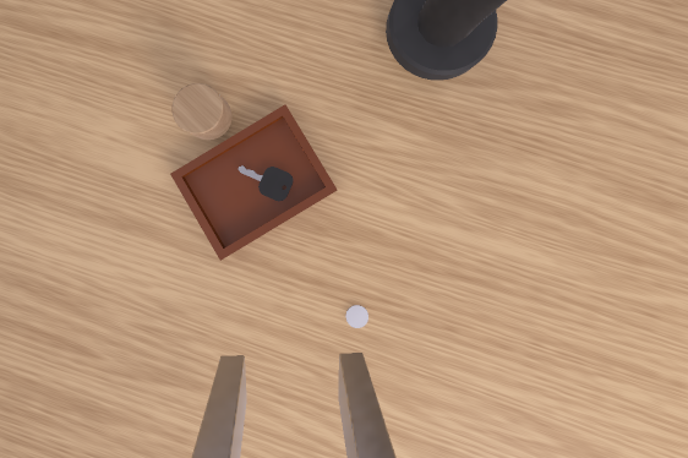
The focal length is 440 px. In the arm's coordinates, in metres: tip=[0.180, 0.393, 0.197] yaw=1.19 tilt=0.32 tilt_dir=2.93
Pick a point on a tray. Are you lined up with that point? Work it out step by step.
Tray: at (239, 195)
Going straight down, the gripper lands at: (306, 257)
Gap right in the picture ≈ -0.058 m
Gap up in the picture ≈ 0.056 m
Picture right, in the arm's axes = (cos(yaw), sin(yaw)) = (cos(1.19), sin(1.19)) = (0.372, 0.928)
Picture up, in the arm's axes = (-sin(yaw), cos(yaw)) = (-0.928, 0.372)
Move = gap right × picture right + gap up × picture up = -0.058 × (0.372, 0.928) + 0.056 × (-0.928, 0.372) = (-0.074, -0.033) m
Target = tip + move = (0.180, 0.393) + (-0.074, -0.033) = (0.106, 0.360) m
Length of the move = √((-0.074)² + (-0.033)²) = 0.081 m
Lined up (within 0.02 m)? 0.081 ≥ 0.02, so no
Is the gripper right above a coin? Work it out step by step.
Coin: at (356, 316)
Going straight down, the gripper lands at: (306, 257)
Gap right in the picture ≈ 0.041 m
Gap up in the picture ≈ -0.049 m
Picture right, in the arm's axes = (cos(yaw), sin(yaw)) = (cos(1.19), sin(1.19)) = (0.372, 0.928)
Picture up, in the arm's axes = (-sin(yaw), cos(yaw)) = (-0.928, 0.372)
Move = gap right × picture right + gap up × picture up = 0.041 × (0.372, 0.928) + (-0.049) × (-0.928, 0.372) = (0.061, 0.020) m
Target = tip + move = (0.180, 0.393) + (0.061, 0.020) = (0.241, 0.413) m
Length of the move = √(0.061² + 0.020²) = 0.064 m
Lined up (within 0.02 m)? 0.064 ≥ 0.02, so no
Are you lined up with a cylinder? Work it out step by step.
Cylinder: at (201, 112)
Going straight down, the gripper lands at: (306, 257)
Gap right in the picture ≈ -0.081 m
Gap up in the picture ≈ 0.122 m
Picture right, in the arm's axes = (cos(yaw), sin(yaw)) = (cos(1.19), sin(1.19)) = (0.372, 0.928)
Picture up, in the arm's axes = (-sin(yaw), cos(yaw)) = (-0.928, 0.372)
Move = gap right × picture right + gap up × picture up = -0.081 × (0.372, 0.928) + 0.122 × (-0.928, 0.372) = (-0.143, -0.030) m
Target = tip + move = (0.180, 0.393) + (-0.143, -0.030) = (0.037, 0.363) m
Length of the move = √((-0.143)² + (-0.030)²) = 0.146 m
Lined up (within 0.02 m)? 0.146 ≥ 0.02, so no
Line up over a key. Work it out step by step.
Key: at (271, 181)
Going straight down, the gripper lands at: (306, 257)
Gap right in the picture ≈ -0.030 m
Gap up in the picture ≈ 0.067 m
Picture right, in the arm's axes = (cos(yaw), sin(yaw)) = (cos(1.19), sin(1.19)) = (0.372, 0.928)
Picture up, in the arm's axes = (-sin(yaw), cos(yaw)) = (-0.928, 0.372)
Move = gap right × picture right + gap up × picture up = -0.030 × (0.372, 0.928) + 0.067 × (-0.928, 0.372) = (-0.073, -0.003) m
Target = tip + move = (0.180, 0.393) + (-0.073, -0.003) = (0.107, 0.390) m
Length of the move = √((-0.073)² + (-0.003)²) = 0.073 m
Lined up to begin with (within 0.02 m)? 0.073 ≥ 0.02, so no
